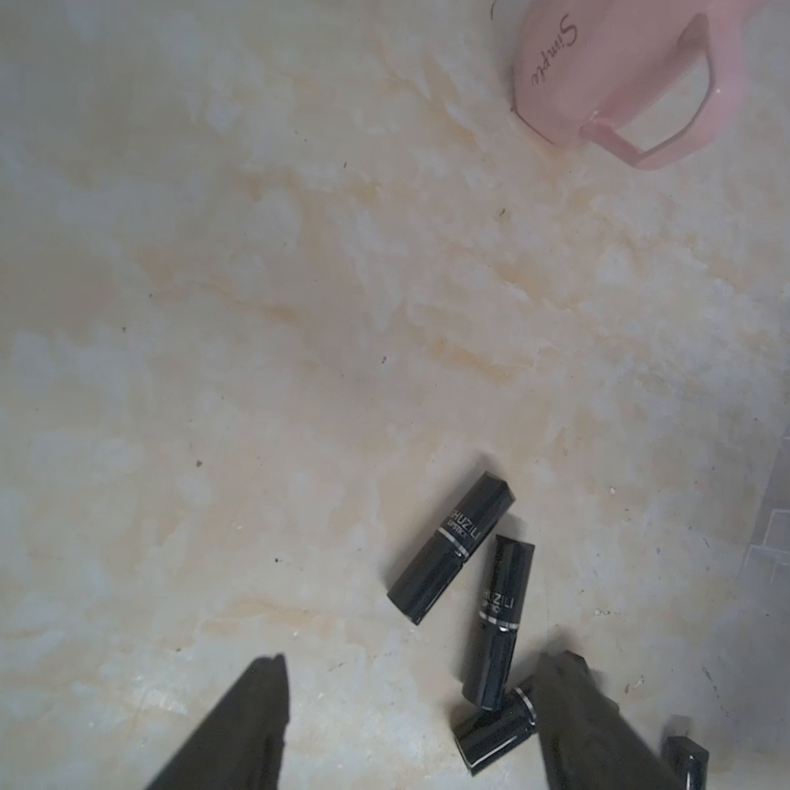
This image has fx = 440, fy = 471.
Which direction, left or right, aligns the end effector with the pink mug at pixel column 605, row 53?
right
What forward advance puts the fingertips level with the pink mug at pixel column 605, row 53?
158 mm
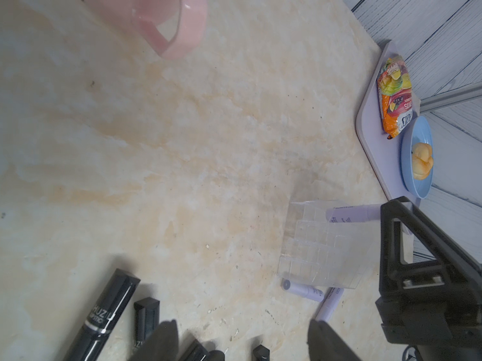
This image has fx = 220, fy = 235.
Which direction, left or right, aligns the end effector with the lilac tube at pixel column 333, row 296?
right
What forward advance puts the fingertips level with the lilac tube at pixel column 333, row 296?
189 mm
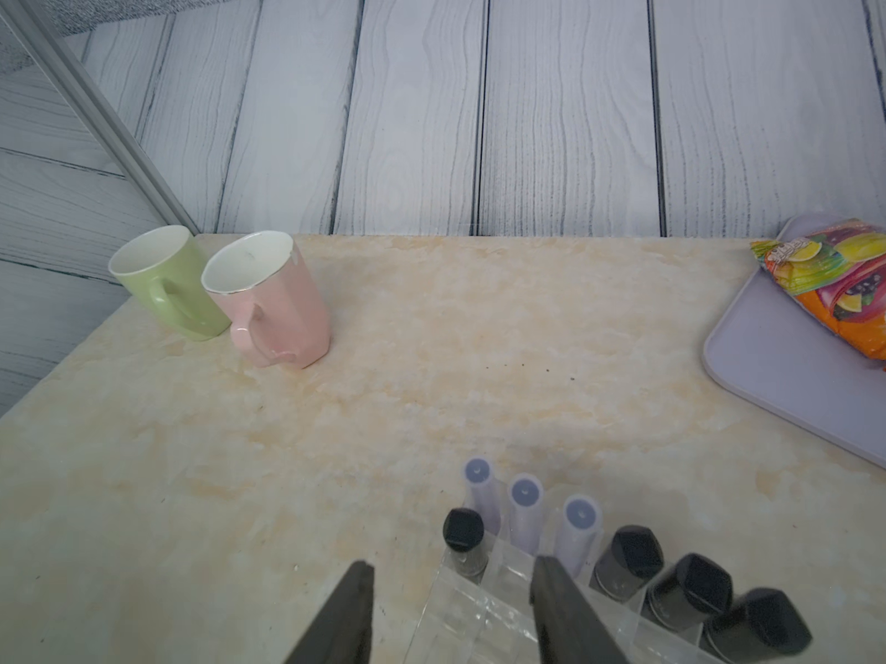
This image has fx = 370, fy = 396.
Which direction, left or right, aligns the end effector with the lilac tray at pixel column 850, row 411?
right
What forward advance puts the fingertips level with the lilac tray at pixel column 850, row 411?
158 mm
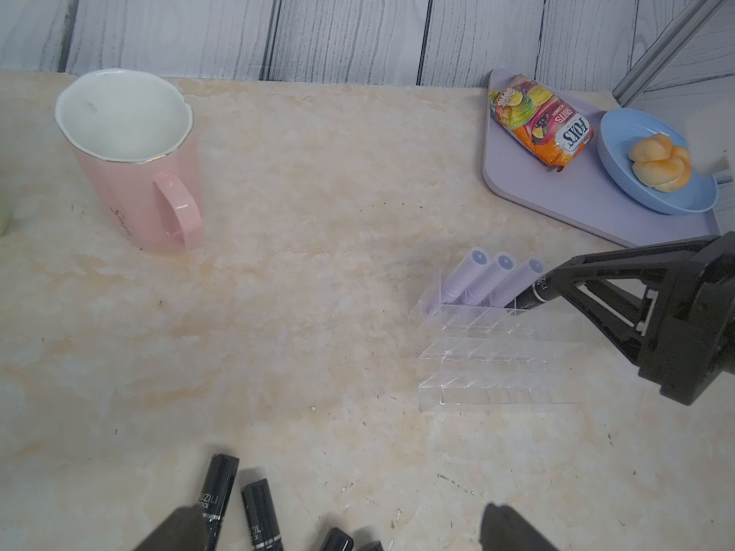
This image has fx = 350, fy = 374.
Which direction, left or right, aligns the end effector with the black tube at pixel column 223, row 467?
left
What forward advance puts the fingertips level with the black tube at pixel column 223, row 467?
111 mm
